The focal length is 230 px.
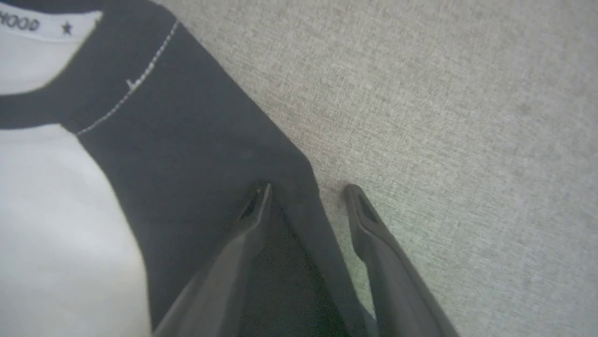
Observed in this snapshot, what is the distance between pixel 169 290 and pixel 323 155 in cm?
8.2

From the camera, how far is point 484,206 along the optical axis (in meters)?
0.103

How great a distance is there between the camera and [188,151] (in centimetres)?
9.2

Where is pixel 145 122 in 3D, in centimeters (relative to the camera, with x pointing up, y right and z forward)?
(1.7, -6.0, 8.9)

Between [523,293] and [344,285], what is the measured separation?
9.0cm

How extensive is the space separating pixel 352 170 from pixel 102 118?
0.101m

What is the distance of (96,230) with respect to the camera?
0.089m

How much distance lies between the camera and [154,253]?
0.302ft

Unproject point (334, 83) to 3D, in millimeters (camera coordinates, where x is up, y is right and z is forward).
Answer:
(34, 15, 95)

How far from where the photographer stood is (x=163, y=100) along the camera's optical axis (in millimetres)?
89

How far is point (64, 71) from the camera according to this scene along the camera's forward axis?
0.084 meters

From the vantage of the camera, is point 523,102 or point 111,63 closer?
point 111,63

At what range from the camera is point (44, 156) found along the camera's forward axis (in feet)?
0.279

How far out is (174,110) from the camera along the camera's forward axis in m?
0.090

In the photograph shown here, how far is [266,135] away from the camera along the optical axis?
9.3 centimetres

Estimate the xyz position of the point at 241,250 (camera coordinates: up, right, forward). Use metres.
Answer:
(-0.026, -0.018, 0.074)

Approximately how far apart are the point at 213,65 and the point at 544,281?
184mm

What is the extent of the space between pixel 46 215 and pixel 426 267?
6.19 inches

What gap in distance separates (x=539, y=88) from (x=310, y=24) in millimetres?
116
